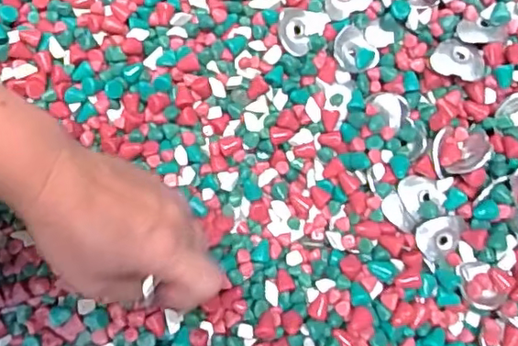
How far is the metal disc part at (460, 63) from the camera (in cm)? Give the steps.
Endpoints: (429, 60), (484, 61)
Actual size ≈ 3.9 cm
Apparent size = √((484 - 429)² + (61 - 60)²) = 55 px
Focal length ≈ 570 px
Depth = focal length × actual size / apparent size = 570 × 3.9 / 55 = 40.4 cm
